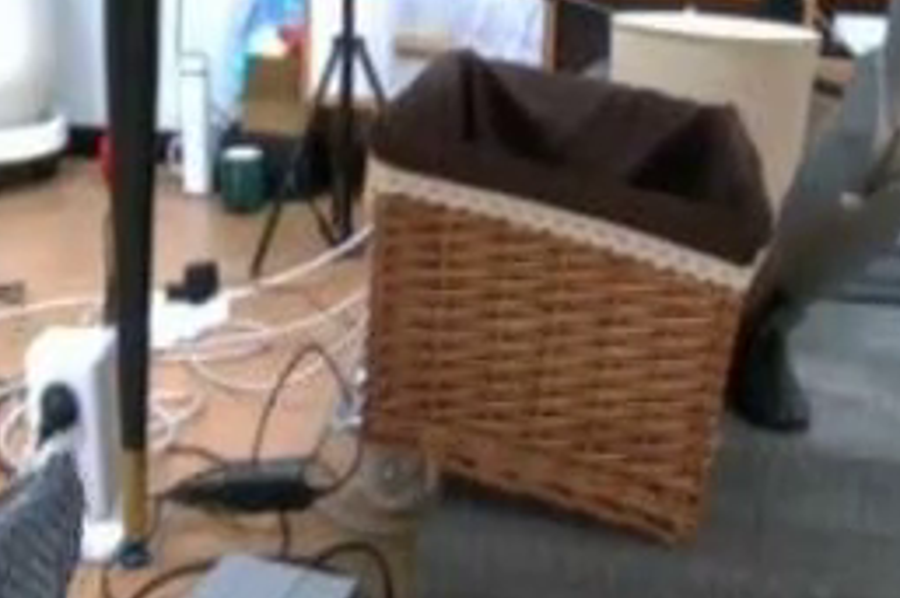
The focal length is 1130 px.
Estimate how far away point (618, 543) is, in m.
0.915
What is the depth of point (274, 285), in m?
1.847
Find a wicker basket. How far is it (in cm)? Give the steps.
Pixel: (548, 351)
Opposite edges: (373, 309), (720, 404)
Size in the image = √((720 − 373)² + (404 − 309)²) = 360 px
Real size ≈ 28.7 cm
Depth = focal length × real size / size in the image = 1130 × 28.7 / 360 = 90.1 cm
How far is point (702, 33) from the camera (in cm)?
124.3
